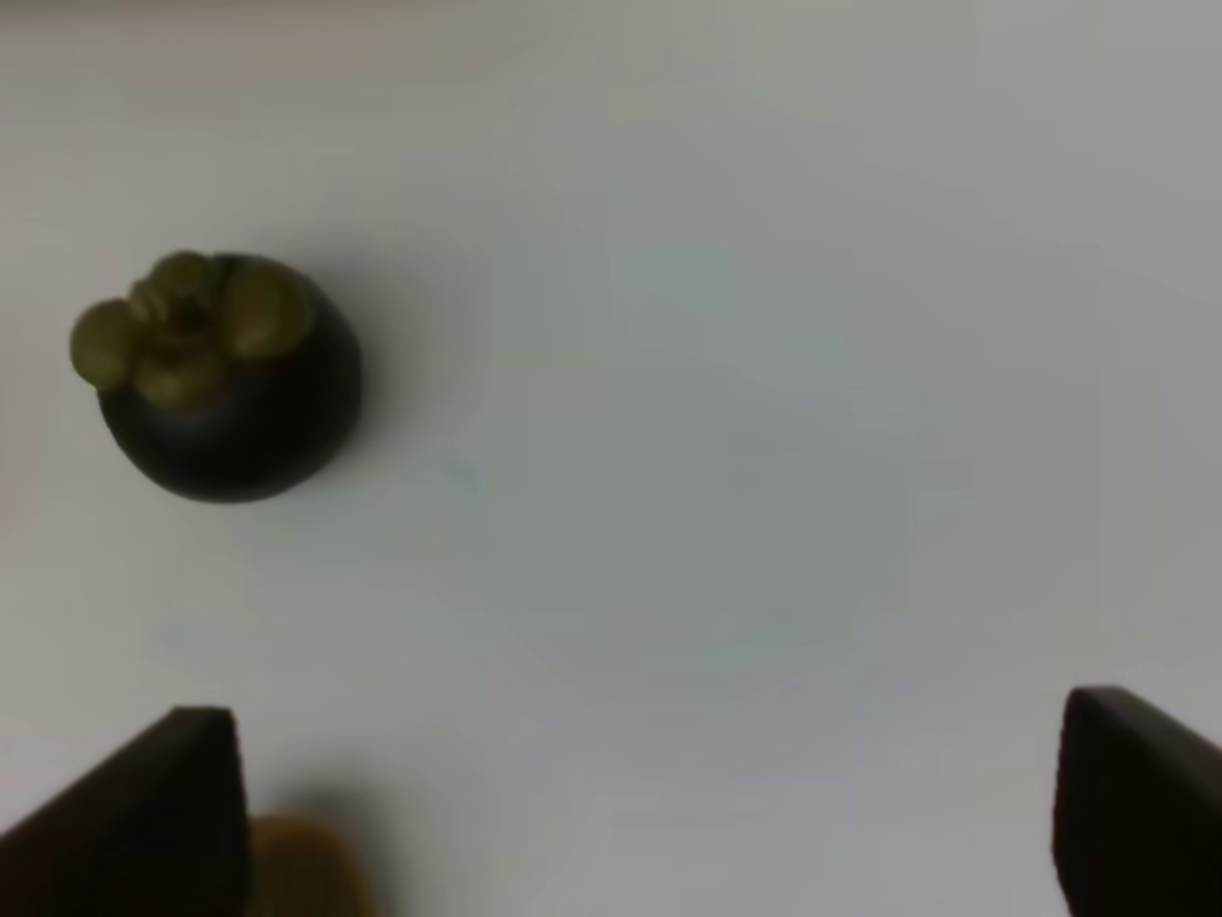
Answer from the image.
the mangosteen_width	6 cm.
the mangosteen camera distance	26 cm.
